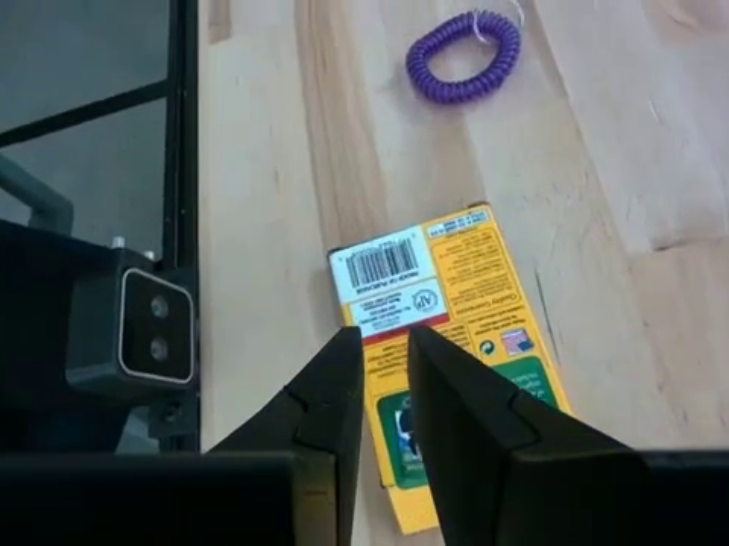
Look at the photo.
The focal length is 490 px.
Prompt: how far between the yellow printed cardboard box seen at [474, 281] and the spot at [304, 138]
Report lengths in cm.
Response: The estimated distance from the spot at [304, 138] to the yellow printed cardboard box seen at [474, 281] is 11.8 centimetres.

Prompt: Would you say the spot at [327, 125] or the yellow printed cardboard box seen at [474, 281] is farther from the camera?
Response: In terms of distance to the camera, between the spot at [327, 125] and the yellow printed cardboard box seen at [474, 281] the larger belongs to the spot at [327, 125].

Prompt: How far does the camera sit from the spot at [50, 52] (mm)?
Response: The spot at [50, 52] has a depth from the camera of 1599 millimetres.

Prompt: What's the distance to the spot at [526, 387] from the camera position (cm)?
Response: The spot at [526, 387] lies at roughly 18.1 centimetres from the camera.

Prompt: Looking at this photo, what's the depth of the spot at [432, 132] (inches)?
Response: The spot at [432, 132] appears at a camera distance of 9.3 inches.

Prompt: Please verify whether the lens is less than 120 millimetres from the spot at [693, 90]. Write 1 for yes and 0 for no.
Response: 0

